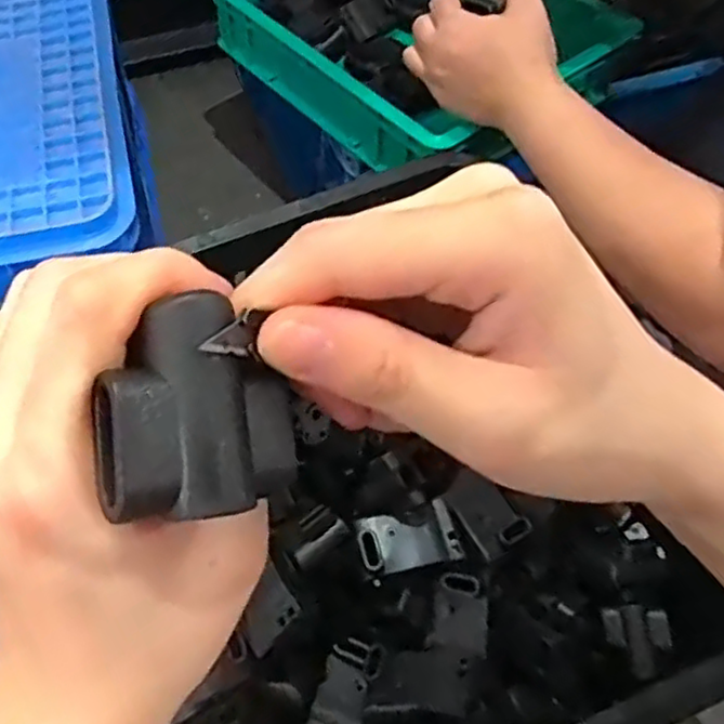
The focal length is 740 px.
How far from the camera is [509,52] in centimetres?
51.4

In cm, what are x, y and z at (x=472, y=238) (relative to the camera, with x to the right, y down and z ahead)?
(1.9, -2.5, 14.8)

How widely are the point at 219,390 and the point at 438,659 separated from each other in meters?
0.42

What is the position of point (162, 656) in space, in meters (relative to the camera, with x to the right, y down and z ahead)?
(-0.045, 0.062, 0.167)

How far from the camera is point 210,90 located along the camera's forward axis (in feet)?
3.38

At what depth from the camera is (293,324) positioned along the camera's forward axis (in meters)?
0.15

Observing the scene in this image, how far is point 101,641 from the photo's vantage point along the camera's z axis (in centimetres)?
15.6

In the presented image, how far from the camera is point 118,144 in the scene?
20.72 inches

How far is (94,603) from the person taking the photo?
0.15m

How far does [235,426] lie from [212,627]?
2.14 inches

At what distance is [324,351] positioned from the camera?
148 mm

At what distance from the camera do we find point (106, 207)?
0.48 metres

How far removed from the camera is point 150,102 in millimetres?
1032

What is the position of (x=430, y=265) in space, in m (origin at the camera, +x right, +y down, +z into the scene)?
(0.011, -0.020, 0.149)
